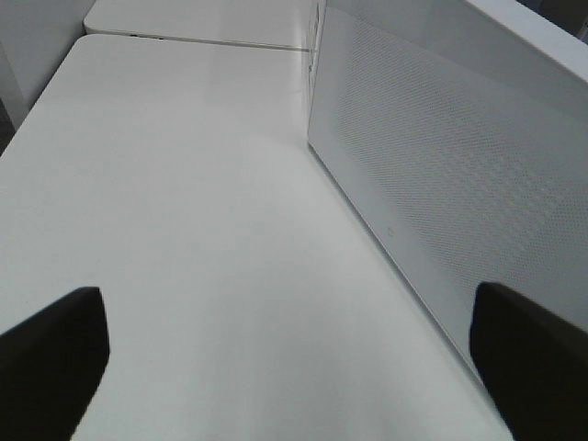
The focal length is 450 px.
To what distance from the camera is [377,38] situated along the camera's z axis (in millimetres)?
371

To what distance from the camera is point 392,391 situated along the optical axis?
0.36 metres

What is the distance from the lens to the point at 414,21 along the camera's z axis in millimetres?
325

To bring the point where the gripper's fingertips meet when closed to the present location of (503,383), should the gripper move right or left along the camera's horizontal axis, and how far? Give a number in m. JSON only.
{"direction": "right", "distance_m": 0.050}

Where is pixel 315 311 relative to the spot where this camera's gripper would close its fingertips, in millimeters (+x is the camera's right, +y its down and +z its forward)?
(21, 66, 278)

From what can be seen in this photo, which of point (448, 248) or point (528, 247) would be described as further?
point (448, 248)

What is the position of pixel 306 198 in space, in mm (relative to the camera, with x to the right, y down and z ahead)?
(15, -2, 487)

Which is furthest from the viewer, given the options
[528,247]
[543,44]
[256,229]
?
[256,229]

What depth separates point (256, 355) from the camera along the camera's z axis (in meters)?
0.37

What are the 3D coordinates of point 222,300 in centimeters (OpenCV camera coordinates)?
(-6.1, 8.9, 40.0)

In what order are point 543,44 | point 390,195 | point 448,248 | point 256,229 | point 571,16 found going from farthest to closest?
point 571,16, point 256,229, point 390,195, point 448,248, point 543,44

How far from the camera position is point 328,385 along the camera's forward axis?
356 millimetres

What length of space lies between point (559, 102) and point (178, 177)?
370 mm

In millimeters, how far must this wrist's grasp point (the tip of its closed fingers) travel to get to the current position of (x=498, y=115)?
220

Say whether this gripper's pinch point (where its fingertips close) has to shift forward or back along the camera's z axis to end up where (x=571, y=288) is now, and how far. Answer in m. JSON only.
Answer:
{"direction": "forward", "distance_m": 0.143}

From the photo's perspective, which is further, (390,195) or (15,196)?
(15,196)

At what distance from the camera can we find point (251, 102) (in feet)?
1.95

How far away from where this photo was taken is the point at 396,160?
39.0 cm

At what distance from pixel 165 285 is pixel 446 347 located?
0.817 ft

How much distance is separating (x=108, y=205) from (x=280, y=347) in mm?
232

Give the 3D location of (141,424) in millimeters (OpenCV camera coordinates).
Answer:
(-108, 162, 330)

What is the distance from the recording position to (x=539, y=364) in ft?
0.31

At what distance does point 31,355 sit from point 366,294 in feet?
1.15

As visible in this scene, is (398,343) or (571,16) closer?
(398,343)

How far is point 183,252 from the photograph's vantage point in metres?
0.43

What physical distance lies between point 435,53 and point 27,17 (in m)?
0.50

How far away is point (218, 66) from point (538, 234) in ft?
1.62
